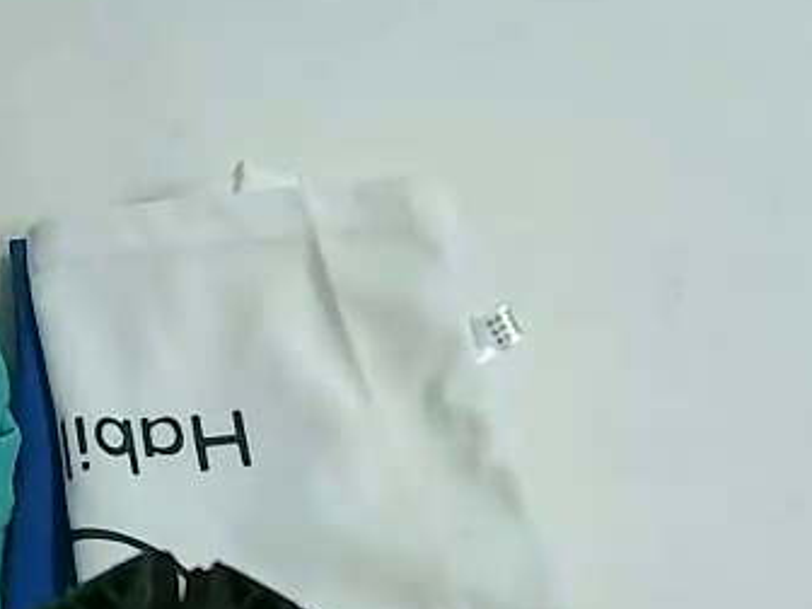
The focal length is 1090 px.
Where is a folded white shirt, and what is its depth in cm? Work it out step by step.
Pixel: (274, 424)
Endpoints: (61, 463), (482, 393)
Size in pixels = sqrt((482 - 61)^2 + (463 - 393)^2) = 427 px
Physical size ≈ 13.4 cm
Depth = focal length * physical size / size in pixels = 1090 * 13.4 / 427 = 34.2 cm
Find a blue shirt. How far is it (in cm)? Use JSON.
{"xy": [35, 547], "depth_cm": 32.4}
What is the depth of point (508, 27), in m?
0.469
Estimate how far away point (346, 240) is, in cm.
35.6
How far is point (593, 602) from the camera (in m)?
0.380
